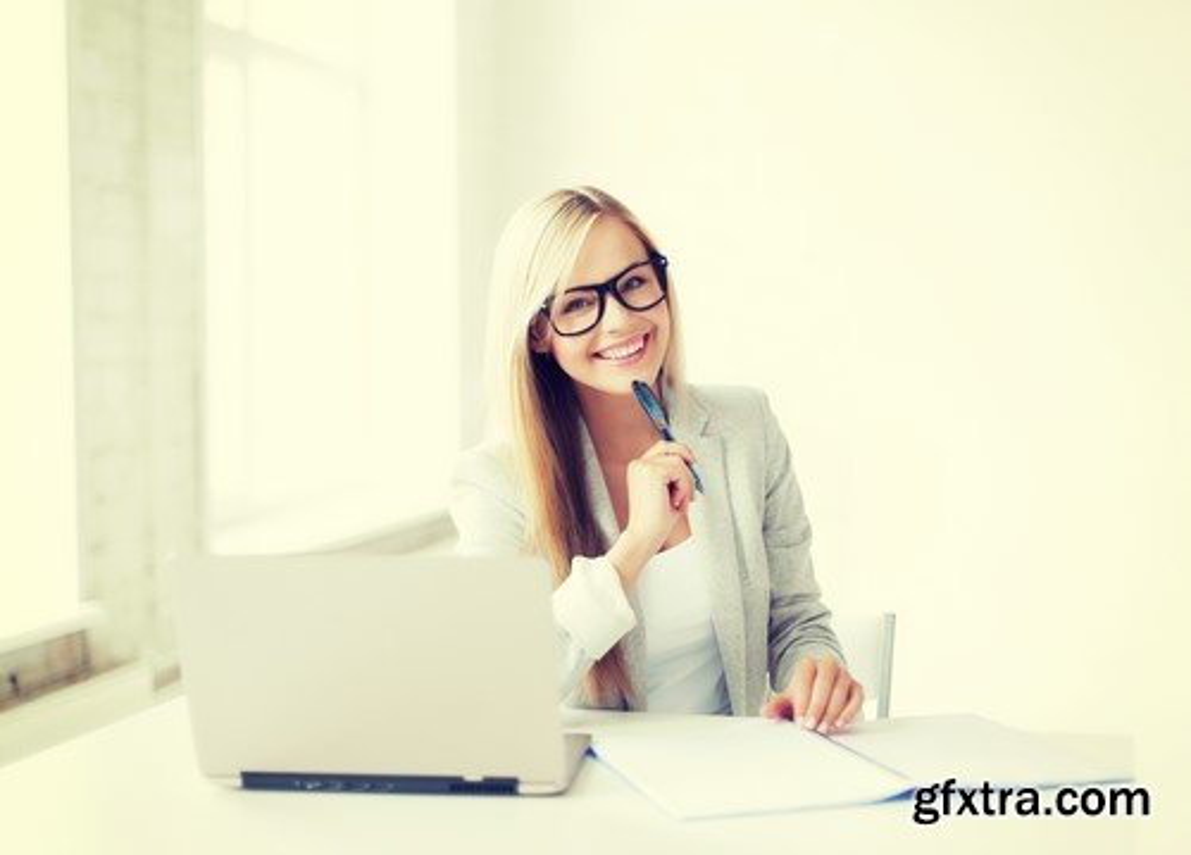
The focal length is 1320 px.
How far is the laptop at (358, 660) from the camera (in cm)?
122.9
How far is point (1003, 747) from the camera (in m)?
1.35
